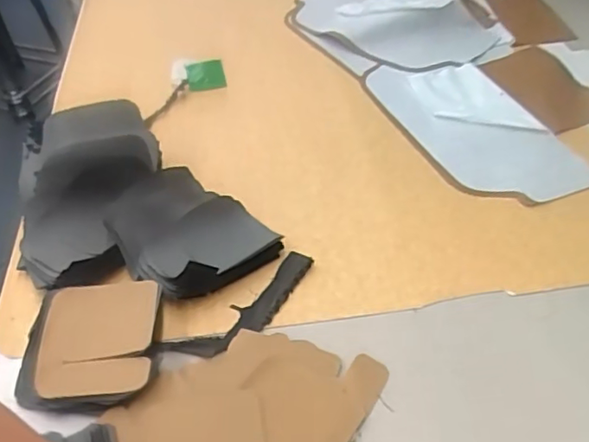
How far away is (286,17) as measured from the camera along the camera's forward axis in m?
1.054

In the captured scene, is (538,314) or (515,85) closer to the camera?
(538,314)

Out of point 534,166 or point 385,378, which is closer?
point 385,378

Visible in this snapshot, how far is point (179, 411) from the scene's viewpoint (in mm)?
507

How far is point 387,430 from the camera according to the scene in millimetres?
515

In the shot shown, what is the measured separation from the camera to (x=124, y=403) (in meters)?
0.522

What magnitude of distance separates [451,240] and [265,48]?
0.553m

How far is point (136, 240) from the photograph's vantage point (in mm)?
641

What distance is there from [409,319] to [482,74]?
48.2 centimetres

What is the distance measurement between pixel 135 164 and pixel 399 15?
0.568 metres

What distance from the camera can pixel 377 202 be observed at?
725mm

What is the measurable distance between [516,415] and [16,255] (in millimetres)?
567

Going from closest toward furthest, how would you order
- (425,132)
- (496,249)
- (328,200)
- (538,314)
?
(538,314) → (496,249) → (328,200) → (425,132)

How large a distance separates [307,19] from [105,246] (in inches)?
26.70

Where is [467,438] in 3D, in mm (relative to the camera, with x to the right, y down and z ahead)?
(158, 198, 510)

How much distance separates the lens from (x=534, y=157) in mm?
757

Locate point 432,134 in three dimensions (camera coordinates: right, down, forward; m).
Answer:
(0.197, -0.123, 0.811)

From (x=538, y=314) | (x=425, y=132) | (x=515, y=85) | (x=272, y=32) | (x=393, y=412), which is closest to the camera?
(x=393, y=412)

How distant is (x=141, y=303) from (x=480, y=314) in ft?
1.173

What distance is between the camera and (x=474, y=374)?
0.552 m

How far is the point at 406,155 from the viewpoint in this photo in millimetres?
788

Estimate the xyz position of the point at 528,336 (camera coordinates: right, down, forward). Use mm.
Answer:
(240, 118, 577)
